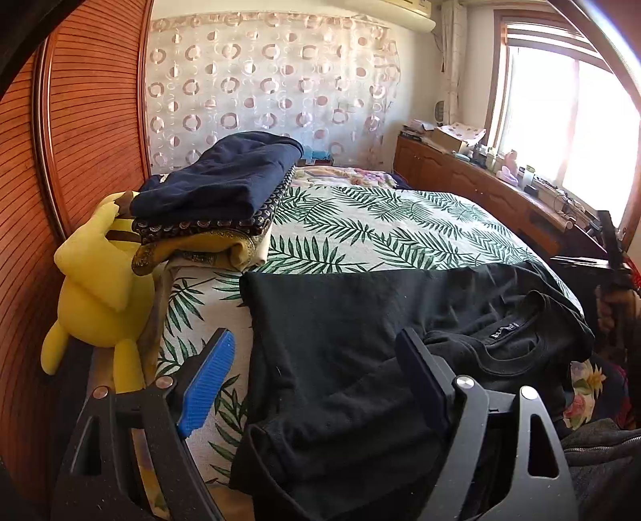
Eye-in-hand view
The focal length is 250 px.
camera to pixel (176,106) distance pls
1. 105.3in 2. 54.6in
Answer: 2
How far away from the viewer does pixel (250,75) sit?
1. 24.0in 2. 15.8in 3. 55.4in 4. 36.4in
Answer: 3
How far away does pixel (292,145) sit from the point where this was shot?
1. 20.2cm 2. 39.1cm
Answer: 2
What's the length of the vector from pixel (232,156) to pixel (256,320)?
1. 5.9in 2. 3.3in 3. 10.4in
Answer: 3
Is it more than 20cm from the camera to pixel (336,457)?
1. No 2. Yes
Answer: 1
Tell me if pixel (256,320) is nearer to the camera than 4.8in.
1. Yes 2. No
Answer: 2
